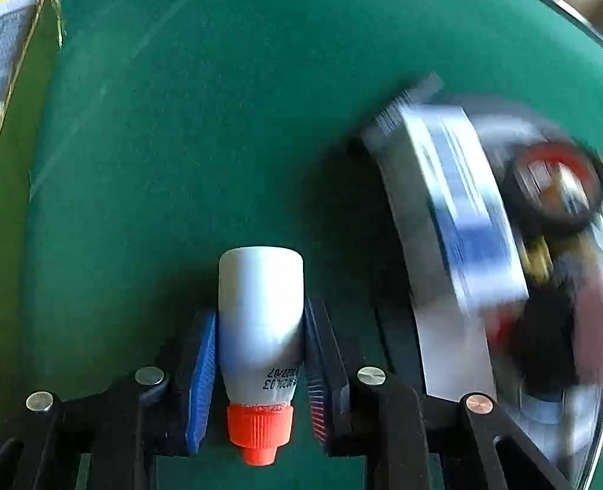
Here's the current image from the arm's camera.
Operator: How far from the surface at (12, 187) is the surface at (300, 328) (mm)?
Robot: About 123 mm apart.
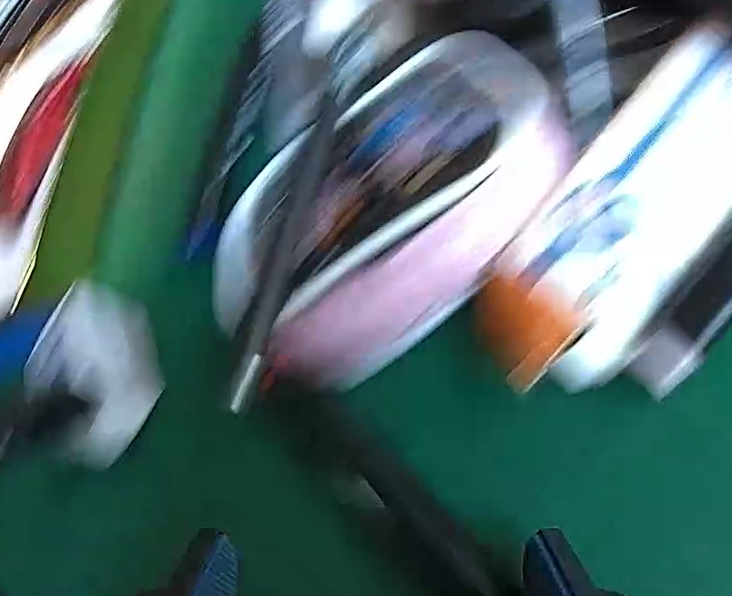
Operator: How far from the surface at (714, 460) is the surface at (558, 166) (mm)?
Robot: About 78 mm apart.
